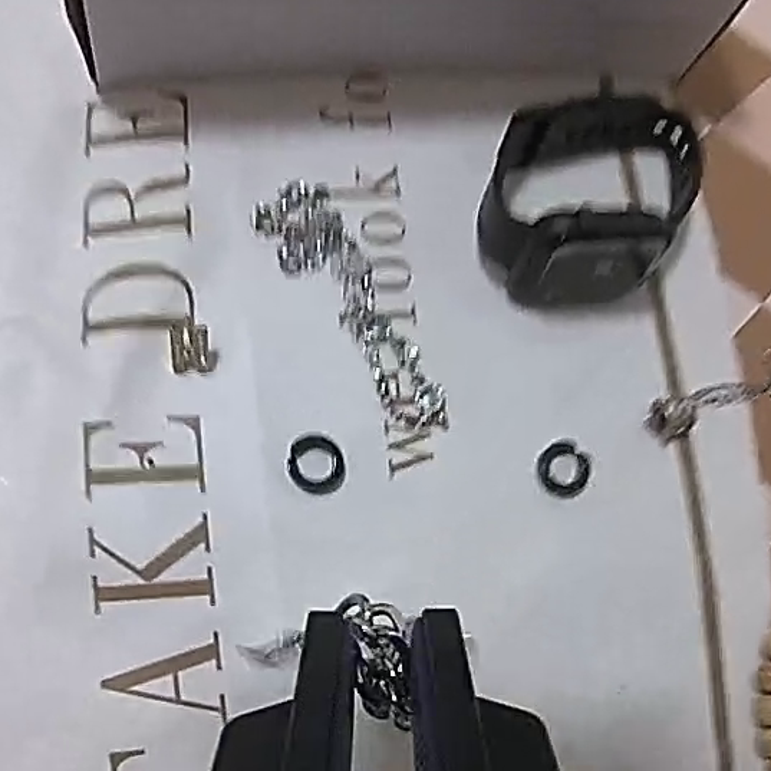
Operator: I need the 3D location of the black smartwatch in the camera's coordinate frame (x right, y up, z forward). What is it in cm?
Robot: (5.0, 3.8, 21.9)
